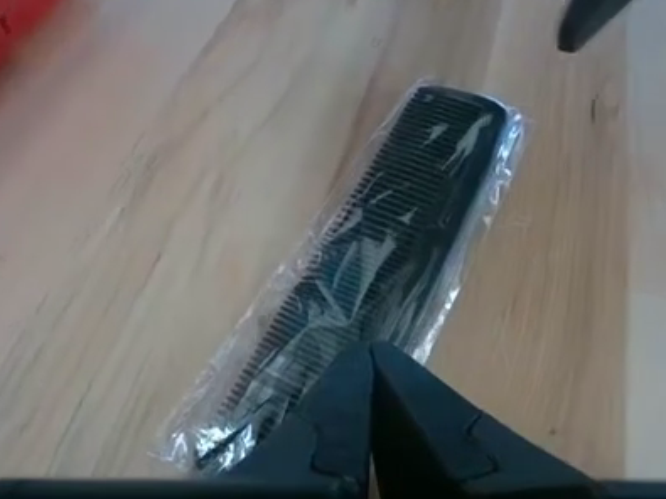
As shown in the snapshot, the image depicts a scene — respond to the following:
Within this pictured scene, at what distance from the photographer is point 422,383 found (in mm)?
84

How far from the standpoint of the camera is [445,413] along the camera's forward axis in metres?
0.07

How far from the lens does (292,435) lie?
6.6cm

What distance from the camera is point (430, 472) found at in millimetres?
65

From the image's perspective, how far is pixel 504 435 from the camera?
6.7 centimetres

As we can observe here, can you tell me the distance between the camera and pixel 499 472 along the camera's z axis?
0.189 feet

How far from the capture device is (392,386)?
0.276ft

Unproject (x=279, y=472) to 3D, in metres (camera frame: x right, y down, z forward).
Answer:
(-0.006, 0.024, 0.057)

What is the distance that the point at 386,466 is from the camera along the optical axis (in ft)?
0.28

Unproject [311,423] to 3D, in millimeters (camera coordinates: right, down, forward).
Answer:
(-3, 23, 70)

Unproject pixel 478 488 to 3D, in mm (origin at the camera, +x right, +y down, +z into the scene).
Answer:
(15, 24, 55)

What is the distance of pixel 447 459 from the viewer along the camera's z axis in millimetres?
61
